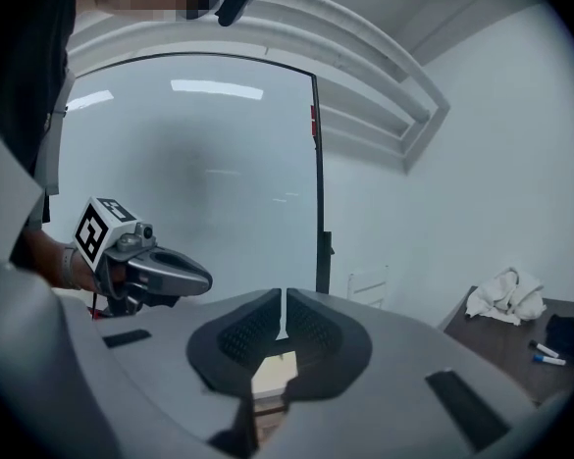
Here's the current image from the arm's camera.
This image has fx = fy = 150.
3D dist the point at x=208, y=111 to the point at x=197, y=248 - 35.2cm
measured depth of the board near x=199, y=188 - 30.3cm
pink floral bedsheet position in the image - Not in frame
